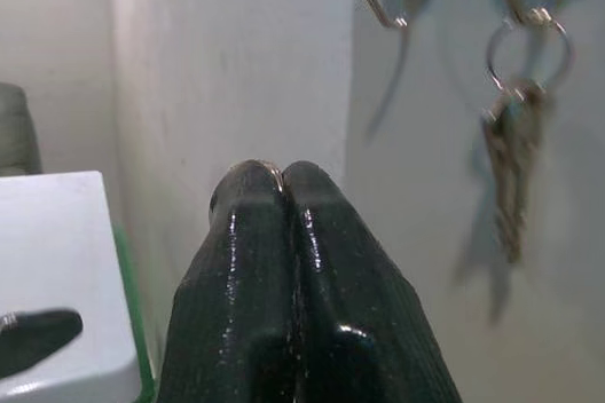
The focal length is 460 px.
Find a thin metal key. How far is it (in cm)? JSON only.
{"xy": [511, 126], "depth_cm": 13.6}
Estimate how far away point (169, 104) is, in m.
0.816
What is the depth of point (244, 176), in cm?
8.8
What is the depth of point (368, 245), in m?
0.069
